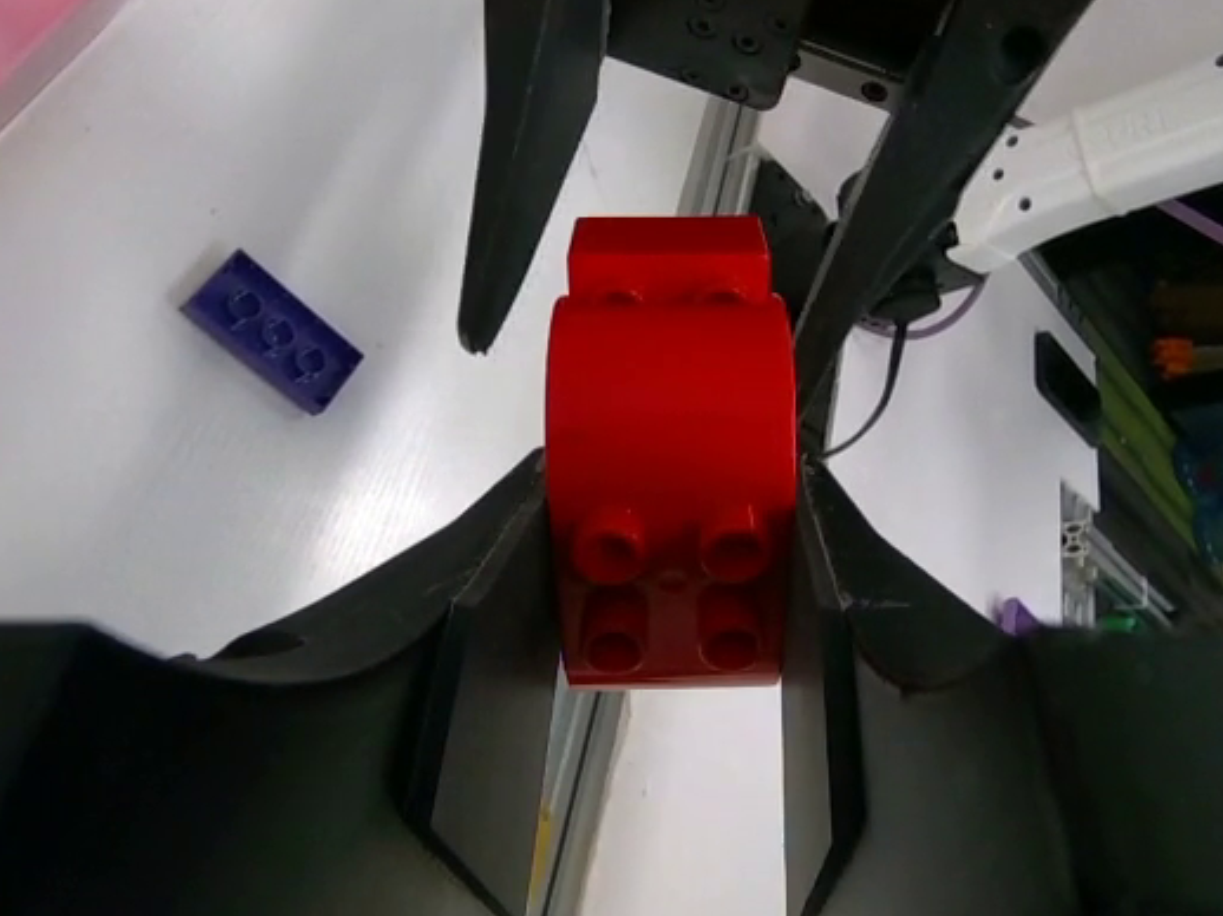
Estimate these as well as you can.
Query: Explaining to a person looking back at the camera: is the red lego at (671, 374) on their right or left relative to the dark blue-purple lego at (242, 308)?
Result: left
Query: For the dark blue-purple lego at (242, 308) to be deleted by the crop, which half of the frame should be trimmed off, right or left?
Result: left
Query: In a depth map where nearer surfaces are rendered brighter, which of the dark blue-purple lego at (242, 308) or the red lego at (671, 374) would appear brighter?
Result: the red lego
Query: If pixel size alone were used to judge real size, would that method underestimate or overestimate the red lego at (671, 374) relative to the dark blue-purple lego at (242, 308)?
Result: overestimate
